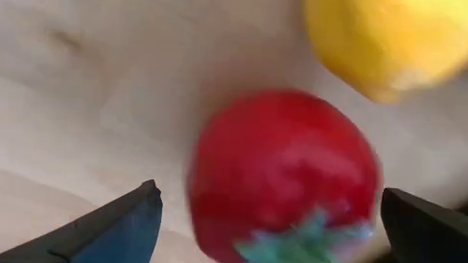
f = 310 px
- How far apart are the fingertips and the yellow fruit @ (408, 22)?
- Approx. 6.6 cm
